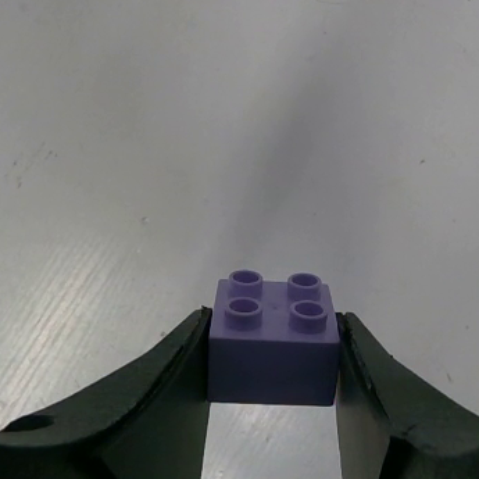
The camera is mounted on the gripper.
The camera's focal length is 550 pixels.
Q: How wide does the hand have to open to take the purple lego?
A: The span of the purple lego from edge to edge is 2.9 centimetres.
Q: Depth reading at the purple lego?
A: The distance between the lens and the purple lego is 12.6 centimetres.
